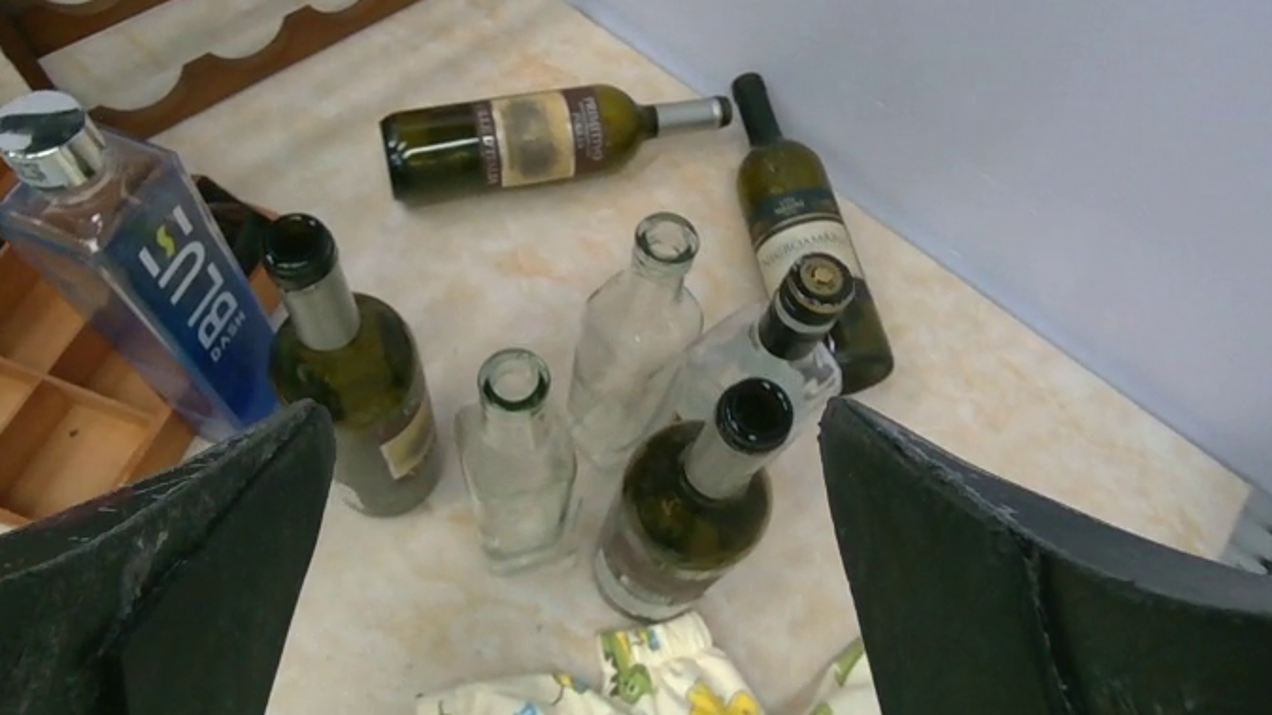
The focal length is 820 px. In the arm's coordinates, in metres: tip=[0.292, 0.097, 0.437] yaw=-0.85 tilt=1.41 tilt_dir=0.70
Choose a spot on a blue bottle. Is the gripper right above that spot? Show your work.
Blue bottle: at (100, 216)
Going straight down, the gripper lands at: (507, 679)
Gap right in the image: about -0.183 m
Gap up in the image: about 0.143 m
Image right, in the arm's axes = (cos(yaw), sin(yaw)) = (cos(-0.85), sin(-0.85)) = (0.660, -0.751)
Image up, in the arm's axes = (-sin(yaw), cos(yaw)) = (0.751, 0.660)
Move = gap right * image right + gap up * image up = -0.183 * (0.660, -0.751) + 0.143 * (0.751, 0.660) = (-0.013, 0.232) m
New position = tip + move = (0.292, 0.097) + (-0.013, 0.232) = (0.279, 0.329) m
Length of the move = sqrt((-0.013)^2 + 0.232^2) = 0.232 m
Lined up (within 0.02 m)? 0.232 >= 0.02, so no
